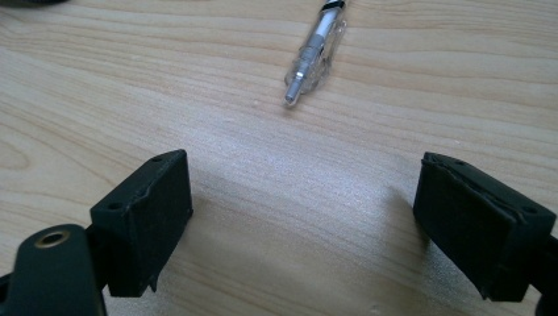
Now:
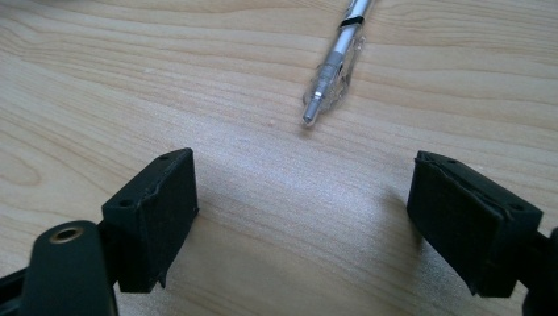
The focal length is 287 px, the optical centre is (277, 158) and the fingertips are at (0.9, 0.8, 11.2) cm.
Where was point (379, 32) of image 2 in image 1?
[360, 16]
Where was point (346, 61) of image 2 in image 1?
[327, 43]
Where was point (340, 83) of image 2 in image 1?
[321, 64]
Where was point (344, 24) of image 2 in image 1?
[324, 8]
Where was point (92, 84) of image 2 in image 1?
[79, 72]
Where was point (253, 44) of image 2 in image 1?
[237, 30]
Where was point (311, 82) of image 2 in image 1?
[292, 63]
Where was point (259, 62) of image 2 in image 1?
[244, 47]
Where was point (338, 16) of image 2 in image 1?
[320, 1]
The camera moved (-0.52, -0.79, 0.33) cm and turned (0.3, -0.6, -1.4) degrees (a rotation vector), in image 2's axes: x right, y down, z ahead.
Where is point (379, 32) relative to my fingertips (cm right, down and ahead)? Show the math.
Match in image 1: (360, 16)
Lens distortion: small
Without the rotation = (360, 16) rotated by (-0.3, 0.6, 1.4) degrees = (366, 20)
Parallax in x = 366 − 379 = -13 px
Pixels from centre = 366 − 277 = 89 px
Depth = (focal length × move right − pixels from centre × move ahead) / parallax = (287 × (-0.52) − 89 × 0.33) / (-13) = (-149.24 − 29.37) / (-13) = -178.61 / (-13) = 13.7 cm
Right of the camera = (x − centre x) × depth / focal length = (379 − 277) × 13.7 / 287 = 4.9 cm
Down from the camera = (y − centre y) × depth / focal length = (32 − 158) × 13.7 / 287 = -6.0 cm
Offset = (right, down, depth) − fingertips = (4.9, -6.0, 13.7) − (0.9, 0.8, 11.2) = (4.0, -6.8, 2.5) cm
Would the fingertips close on that exact spot? no
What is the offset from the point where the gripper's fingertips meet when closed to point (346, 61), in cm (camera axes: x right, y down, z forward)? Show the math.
Match in image 1: (327, 43)
Lens distortion: small
Without the rotation = (327, 43) rotated by (-0.3, 0.6, 1.4) degrees = (333, 46)
Parallax in y = 46 − 61 = -15 px
Pixels from centre = 46 − 158 = -112 px
Depth = (focal length × move down − pixels from centre × move ahead) / parallax = (287 × (-0.79) − (-112) × 0.33) / (-15) = (-226.73 − (-36.96)) / (-15) = -189.77 / (-15) = 12.7 cm
Right of the camera = (x − centre x) × depth / focal length = (346 − 277) × 12.7 / 287 = 3.1 cm
Down from the camera = (y − centre y) × depth / focal length = (61 − 158) × 12.7 / 287 = -4.3 cm
Offset = (right, down, depth) − fingertips = (3.1, -4.3, 12.7) − (0.9, 0.8, 11.2) = (2.2, -5.1, 1.5) cm
Would the fingertips close on that exact spot? no
